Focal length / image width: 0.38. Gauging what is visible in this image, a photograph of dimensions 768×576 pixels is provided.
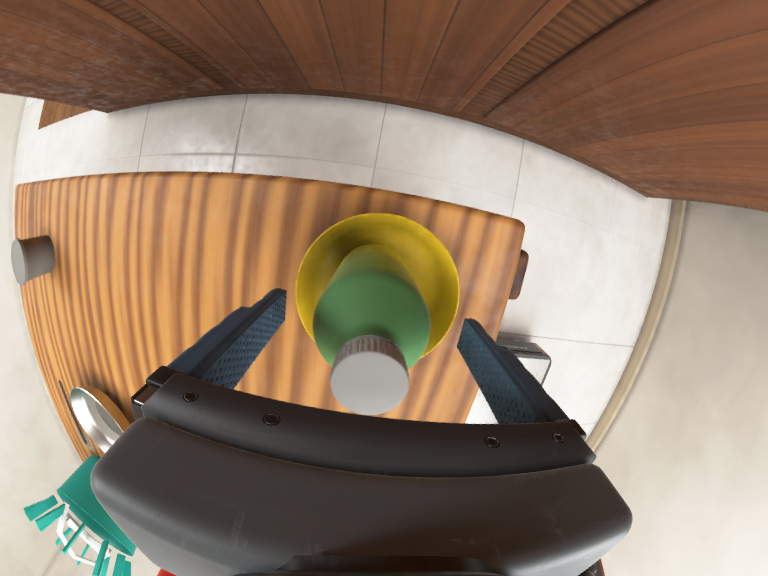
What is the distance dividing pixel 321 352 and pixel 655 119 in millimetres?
839

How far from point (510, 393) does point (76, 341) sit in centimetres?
77.9

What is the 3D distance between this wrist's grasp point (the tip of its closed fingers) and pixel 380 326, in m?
0.037

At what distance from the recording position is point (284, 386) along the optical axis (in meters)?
0.399

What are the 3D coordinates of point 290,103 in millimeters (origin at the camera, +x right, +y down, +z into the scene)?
(-350, -691, 907)

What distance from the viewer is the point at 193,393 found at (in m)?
0.064

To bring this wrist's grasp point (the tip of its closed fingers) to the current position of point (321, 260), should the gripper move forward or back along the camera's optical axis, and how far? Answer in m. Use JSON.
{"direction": "forward", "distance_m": 0.123}

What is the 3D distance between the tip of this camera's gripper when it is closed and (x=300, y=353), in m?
0.219

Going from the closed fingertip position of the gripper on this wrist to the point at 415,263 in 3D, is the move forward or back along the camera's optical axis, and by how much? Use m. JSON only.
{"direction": "forward", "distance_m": 0.137}

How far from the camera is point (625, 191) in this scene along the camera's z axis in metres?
1.012

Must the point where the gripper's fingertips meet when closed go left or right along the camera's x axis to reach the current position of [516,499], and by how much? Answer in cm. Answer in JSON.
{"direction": "right", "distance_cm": 3.6}

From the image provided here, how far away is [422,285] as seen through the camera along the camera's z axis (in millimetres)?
351

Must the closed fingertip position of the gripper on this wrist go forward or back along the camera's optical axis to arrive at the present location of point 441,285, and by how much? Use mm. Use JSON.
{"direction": "forward", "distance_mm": 132}

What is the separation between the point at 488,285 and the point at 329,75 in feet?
2.497

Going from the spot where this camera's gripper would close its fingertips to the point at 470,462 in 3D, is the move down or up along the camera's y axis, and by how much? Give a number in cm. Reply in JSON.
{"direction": "down", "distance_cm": 2.0}

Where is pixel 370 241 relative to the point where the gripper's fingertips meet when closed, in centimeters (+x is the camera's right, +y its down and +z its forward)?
(-0.9, -7.7, 12.8)

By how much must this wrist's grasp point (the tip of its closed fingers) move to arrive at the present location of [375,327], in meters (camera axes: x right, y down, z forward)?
(0.002, 0.000, -0.038)

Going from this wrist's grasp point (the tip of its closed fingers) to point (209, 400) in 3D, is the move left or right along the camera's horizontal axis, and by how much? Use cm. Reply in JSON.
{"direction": "left", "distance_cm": 3.9}

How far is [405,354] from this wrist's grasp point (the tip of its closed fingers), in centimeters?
3.7

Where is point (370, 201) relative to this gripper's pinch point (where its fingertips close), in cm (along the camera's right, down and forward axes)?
(-0.9, -12.4, 12.6)
